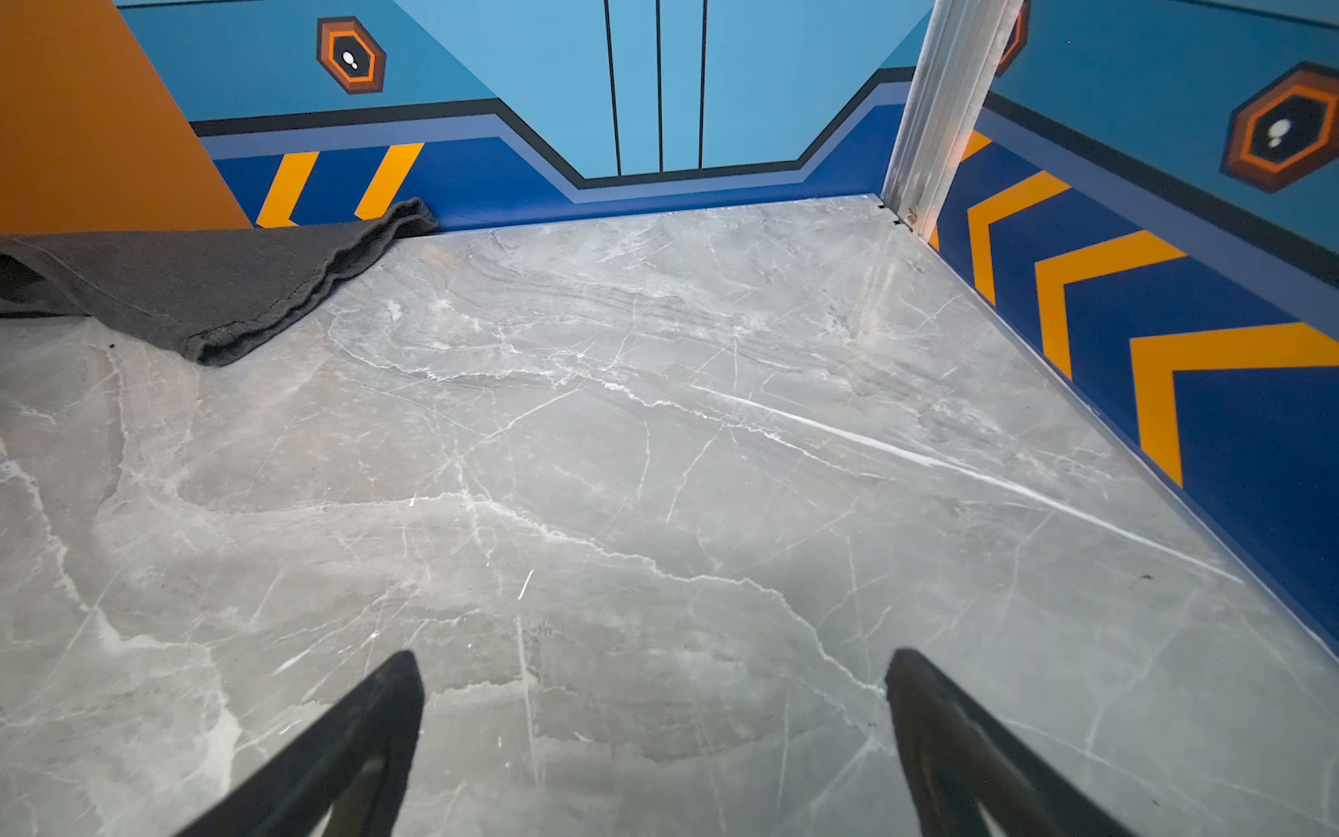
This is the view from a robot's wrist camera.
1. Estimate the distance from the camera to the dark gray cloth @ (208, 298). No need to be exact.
33 cm
